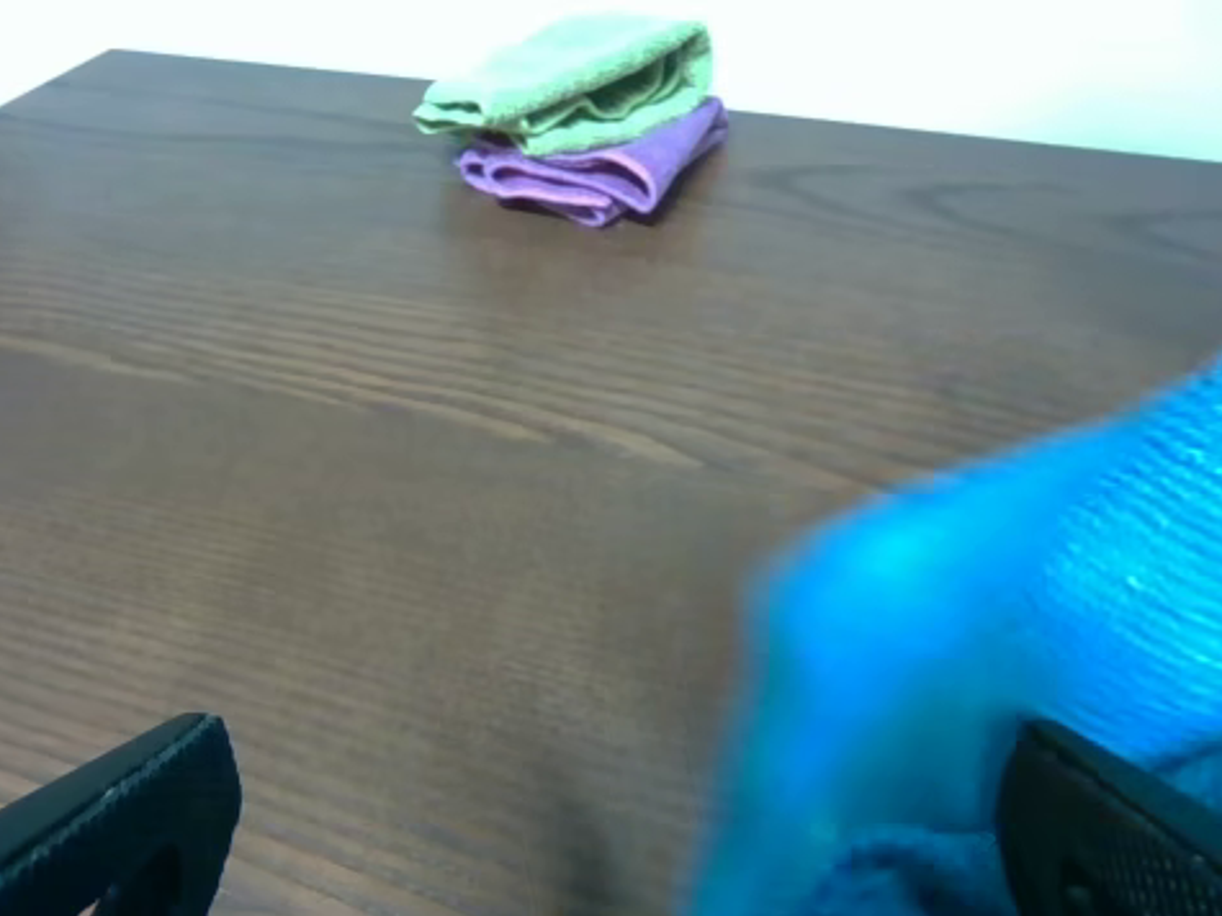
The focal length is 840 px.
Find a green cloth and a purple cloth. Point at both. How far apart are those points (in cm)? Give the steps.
Green cloth: at (608, 75), depth ≈ 44.0 cm
Purple cloth: at (595, 183), depth ≈ 43.9 cm
Offset across the image ≈ 5.8 cm
Depth offset = 44.0 − 43.9 = 0.1 cm
Straight-line distance = √(offset across the image² + depth offset²) = √(5.8² + 0.1²) = 5.8 cm
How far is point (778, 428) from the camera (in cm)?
34.2
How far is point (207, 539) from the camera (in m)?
0.298
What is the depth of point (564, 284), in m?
0.416
